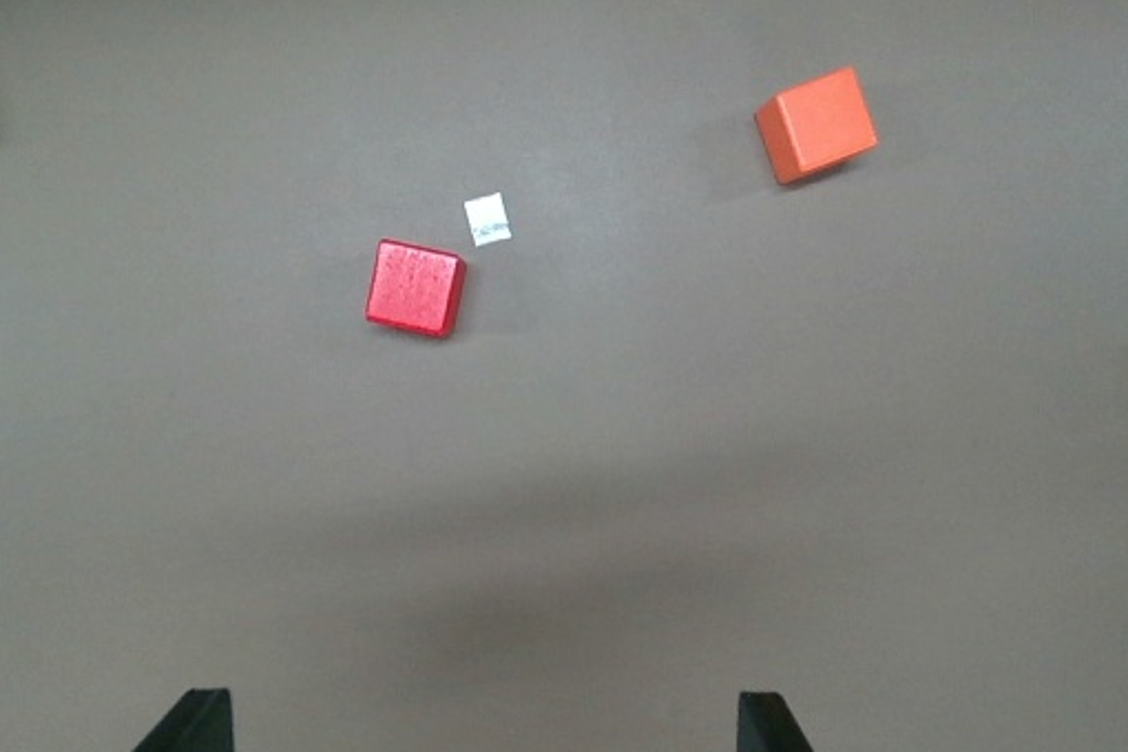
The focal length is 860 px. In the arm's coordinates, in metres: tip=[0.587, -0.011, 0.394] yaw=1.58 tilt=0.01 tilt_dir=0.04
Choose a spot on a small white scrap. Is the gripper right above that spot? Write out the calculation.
Small white scrap: at (487, 220)
Spot straight below the gripper: (527, 420)
Offset right in the picture ≈ -0.023 m
Offset up in the picture ≈ 0.130 m
Picture right, in the arm's axes = (cos(yaw), sin(yaw)) = (cos(1.58), sin(1.58)) = (-0.009, 1.000)
Picture up, in the arm's axes = (-sin(yaw), cos(yaw)) = (-1.000, -0.009)
Move = offset right × picture right + offset up × picture up = -0.023 × (-0.009, 1.000) + 0.130 × (-1.000, -0.009) = (-0.130, -0.024) m
Goal = tip + move = (0.587, -0.011) + (-0.130, -0.024) = (0.457, -0.035) m
Distance to move = √((-0.130)² + (-0.024)²) = 0.132 m
Lined up (within 0.02 m)? 0.132 ≥ 0.02, so no
